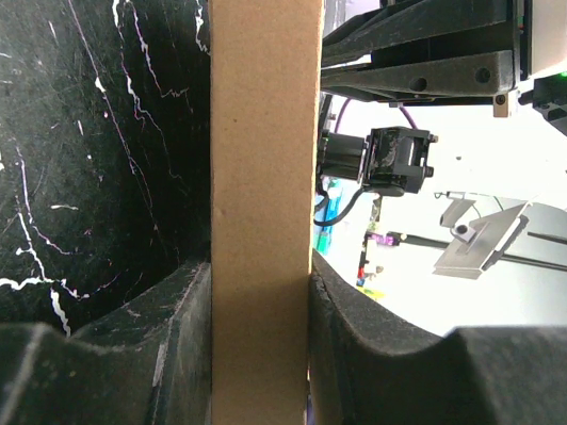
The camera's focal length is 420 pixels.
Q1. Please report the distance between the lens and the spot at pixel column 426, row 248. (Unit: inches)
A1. 142.3 in

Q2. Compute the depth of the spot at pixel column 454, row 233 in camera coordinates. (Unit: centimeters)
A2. 114.5 cm

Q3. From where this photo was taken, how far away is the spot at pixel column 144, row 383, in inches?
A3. 2.4 in

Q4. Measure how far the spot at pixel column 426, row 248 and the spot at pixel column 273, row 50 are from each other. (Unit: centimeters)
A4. 373.3 cm

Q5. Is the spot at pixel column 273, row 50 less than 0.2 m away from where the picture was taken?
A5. yep

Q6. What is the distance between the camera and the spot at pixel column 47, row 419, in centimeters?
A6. 4.0 cm

